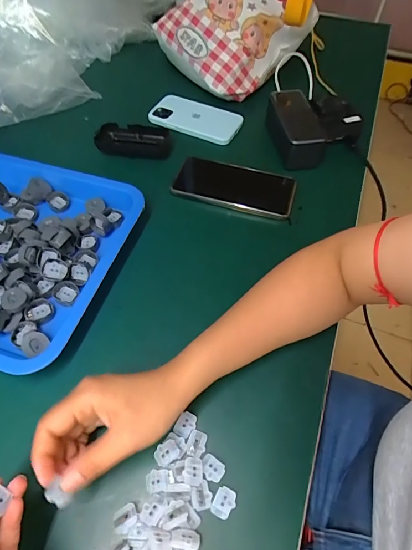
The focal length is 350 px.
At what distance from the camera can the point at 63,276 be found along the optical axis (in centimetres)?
39.4

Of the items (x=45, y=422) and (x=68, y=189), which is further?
(x=68, y=189)

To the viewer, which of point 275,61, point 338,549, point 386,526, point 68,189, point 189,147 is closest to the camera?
point 386,526

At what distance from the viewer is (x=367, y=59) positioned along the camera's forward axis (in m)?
0.79

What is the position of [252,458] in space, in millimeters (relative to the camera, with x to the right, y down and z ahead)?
(41, 163, 309)

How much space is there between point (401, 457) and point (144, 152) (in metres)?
0.49

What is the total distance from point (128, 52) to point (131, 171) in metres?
0.31

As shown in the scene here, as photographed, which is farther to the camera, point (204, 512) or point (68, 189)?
point (68, 189)

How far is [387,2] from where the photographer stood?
129.8 centimetres

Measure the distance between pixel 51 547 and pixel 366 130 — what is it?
0.63m

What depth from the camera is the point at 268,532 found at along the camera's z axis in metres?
0.28

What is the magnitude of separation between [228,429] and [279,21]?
2.029ft

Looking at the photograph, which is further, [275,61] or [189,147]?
[275,61]

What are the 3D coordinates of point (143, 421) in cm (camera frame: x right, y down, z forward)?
(-4.8, 11.2, 26.8)

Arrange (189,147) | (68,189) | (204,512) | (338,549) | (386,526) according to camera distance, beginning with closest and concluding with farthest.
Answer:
(386,526) → (204,512) → (338,549) → (68,189) → (189,147)

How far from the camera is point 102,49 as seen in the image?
656 millimetres

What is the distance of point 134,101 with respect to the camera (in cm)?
68.2

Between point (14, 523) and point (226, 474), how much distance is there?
162 mm

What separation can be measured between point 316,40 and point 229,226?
449 millimetres

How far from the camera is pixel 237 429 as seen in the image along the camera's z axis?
1.055 feet

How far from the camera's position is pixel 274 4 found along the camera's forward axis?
0.55m

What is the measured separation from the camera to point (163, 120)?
565 mm

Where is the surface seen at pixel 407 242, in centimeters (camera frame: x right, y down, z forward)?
(16.1, -2.6, 27.9)
